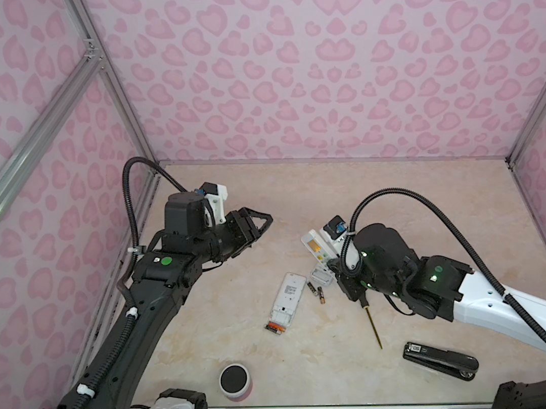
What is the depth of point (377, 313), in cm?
90.9
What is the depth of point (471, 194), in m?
1.157
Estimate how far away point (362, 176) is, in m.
1.198
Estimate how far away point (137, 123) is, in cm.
112.5
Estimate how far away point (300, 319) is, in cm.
90.0
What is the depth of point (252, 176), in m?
1.199
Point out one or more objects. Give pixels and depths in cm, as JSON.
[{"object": "white remote control", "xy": [290, 291], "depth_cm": 92.7}, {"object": "pink black tape roll", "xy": [235, 381], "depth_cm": 76.6}, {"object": "black stapler", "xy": [463, 366], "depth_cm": 79.4}]
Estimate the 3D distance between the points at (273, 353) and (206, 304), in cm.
21.2
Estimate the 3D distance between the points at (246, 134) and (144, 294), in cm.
74.1
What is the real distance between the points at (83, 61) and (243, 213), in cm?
57.7
